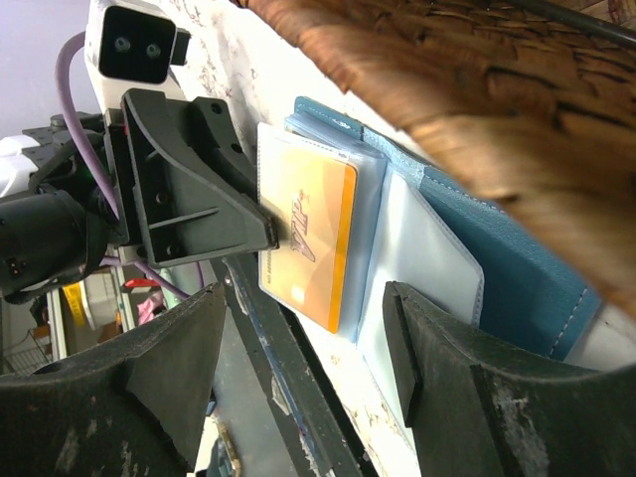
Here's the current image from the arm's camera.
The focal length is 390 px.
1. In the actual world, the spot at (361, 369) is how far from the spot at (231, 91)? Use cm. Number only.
21
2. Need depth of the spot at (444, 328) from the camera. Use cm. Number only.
10
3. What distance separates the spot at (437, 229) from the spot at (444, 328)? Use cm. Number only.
4
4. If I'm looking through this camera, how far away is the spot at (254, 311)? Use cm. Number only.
35
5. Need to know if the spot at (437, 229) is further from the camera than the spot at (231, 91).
Nope
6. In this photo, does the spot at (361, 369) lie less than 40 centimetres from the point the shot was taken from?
Yep
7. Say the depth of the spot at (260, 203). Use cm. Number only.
19
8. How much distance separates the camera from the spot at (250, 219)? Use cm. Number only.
18
